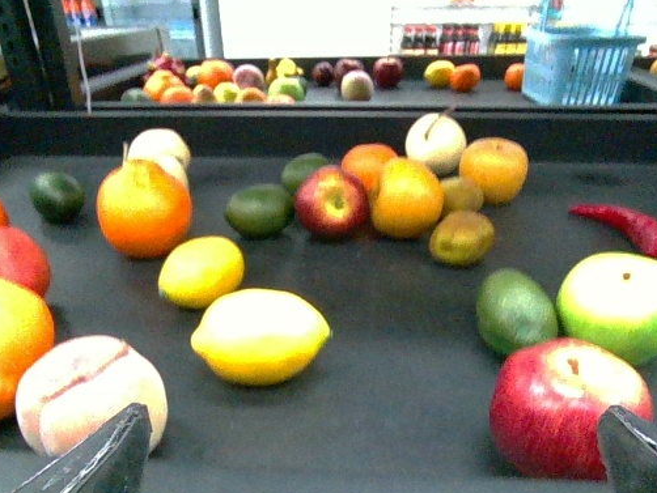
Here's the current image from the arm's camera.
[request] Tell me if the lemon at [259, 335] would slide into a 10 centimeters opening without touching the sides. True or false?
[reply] True.
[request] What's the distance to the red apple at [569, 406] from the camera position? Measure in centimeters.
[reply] 25.2 centimeters.
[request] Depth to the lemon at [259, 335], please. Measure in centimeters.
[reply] 35.4 centimeters.
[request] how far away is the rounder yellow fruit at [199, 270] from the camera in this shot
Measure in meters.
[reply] 0.456 meters.
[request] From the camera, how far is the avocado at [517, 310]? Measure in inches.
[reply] 15.2 inches.
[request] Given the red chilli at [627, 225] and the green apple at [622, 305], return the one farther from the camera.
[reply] The red chilli.
